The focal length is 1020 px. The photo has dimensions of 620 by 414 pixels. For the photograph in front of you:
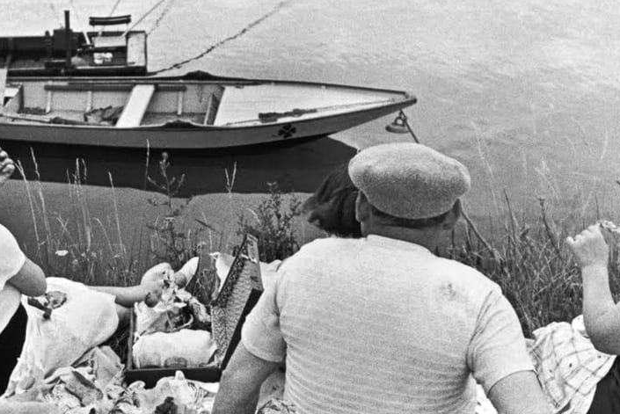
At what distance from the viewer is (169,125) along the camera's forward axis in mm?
12618

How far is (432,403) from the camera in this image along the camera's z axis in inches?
113

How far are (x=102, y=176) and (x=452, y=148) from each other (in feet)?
16.2

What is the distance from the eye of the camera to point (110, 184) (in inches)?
548

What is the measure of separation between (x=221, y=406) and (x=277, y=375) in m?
0.45

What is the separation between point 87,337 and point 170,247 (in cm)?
168

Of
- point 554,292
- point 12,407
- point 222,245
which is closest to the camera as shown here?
point 12,407

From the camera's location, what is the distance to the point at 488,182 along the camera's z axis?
1335 cm

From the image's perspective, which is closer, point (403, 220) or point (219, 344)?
point (403, 220)

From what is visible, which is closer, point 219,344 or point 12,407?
point 12,407

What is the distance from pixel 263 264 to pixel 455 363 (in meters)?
2.57

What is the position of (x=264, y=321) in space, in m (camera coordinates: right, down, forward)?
(-0.14, 0.34, 3.00)

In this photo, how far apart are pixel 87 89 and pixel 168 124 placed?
203 centimetres

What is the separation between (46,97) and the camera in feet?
45.7

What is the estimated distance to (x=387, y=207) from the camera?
2.76m

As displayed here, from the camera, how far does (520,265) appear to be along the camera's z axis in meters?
5.80

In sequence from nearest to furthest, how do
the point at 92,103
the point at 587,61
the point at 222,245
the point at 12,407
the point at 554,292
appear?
the point at 12,407 → the point at 554,292 → the point at 222,245 → the point at 92,103 → the point at 587,61

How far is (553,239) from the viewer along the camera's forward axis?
6.67 meters

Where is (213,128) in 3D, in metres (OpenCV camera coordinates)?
(-1.19, -0.96, 12.56)

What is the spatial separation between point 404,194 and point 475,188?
10.6 metres

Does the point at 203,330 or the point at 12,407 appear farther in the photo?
the point at 203,330

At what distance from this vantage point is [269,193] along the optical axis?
45.5 ft

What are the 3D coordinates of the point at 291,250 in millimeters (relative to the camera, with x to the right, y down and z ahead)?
(-110, 252, 5978)
